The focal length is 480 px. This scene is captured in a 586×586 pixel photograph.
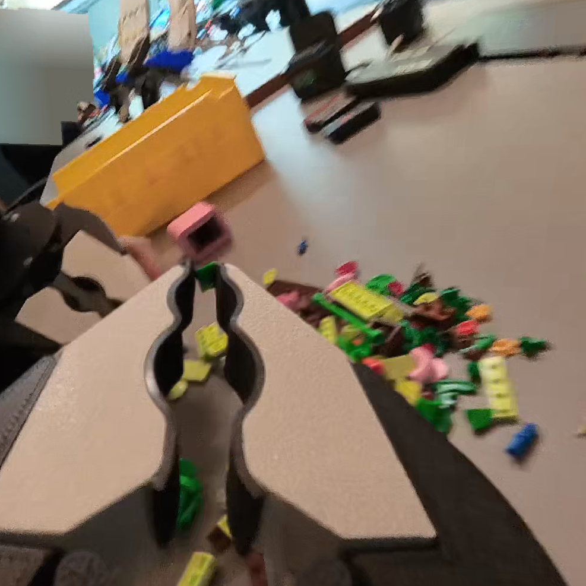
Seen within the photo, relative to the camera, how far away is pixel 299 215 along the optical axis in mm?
437

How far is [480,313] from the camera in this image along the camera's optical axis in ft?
0.833

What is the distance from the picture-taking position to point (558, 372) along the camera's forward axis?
217mm

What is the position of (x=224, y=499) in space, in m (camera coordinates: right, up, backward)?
(-0.036, -0.101, -0.229)

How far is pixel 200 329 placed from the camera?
339mm

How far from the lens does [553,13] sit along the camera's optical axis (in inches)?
20.88

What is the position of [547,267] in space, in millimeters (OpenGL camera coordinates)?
(120, 12, -266)

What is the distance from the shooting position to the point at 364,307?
28.1cm

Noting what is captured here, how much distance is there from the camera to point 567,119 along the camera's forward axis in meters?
0.367

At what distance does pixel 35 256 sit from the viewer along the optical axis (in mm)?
251

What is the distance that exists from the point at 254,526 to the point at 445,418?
6.19 inches

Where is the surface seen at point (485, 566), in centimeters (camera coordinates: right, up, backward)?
(2.3, -3.5, -6.5)

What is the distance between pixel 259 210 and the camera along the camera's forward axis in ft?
1.586
